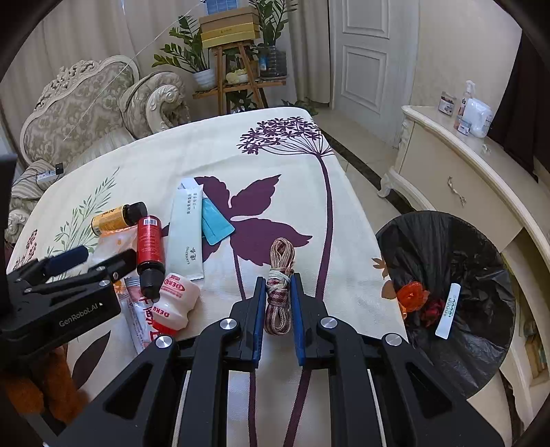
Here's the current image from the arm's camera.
| pixel column 153, row 257 depth (from camera) | 5 inches |
| pixel column 338, row 57 depth | 54 inches |
| pixel column 357, row 136 depth | 58 inches |
| pixel column 332, row 262 camera distance | 6 inches |
| pixel column 296, row 62 distance from viewpoint | 58 inches |
